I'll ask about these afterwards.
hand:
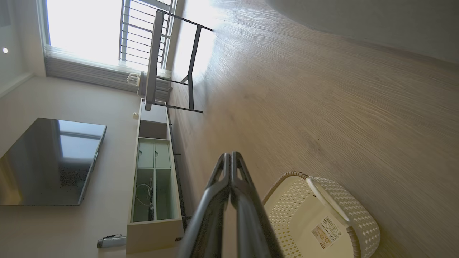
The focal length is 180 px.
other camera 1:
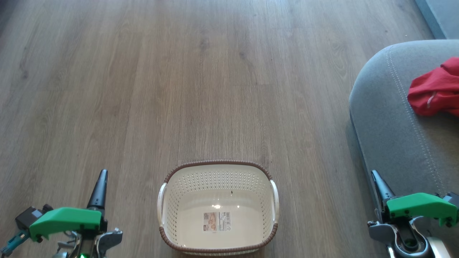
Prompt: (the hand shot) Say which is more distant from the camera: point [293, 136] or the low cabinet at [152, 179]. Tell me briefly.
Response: The low cabinet at [152, 179].

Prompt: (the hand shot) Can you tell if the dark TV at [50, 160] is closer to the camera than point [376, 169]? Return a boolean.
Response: False

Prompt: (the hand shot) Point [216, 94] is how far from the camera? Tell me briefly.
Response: About 1.301 meters.

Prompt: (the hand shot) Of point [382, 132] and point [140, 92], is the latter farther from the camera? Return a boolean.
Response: True

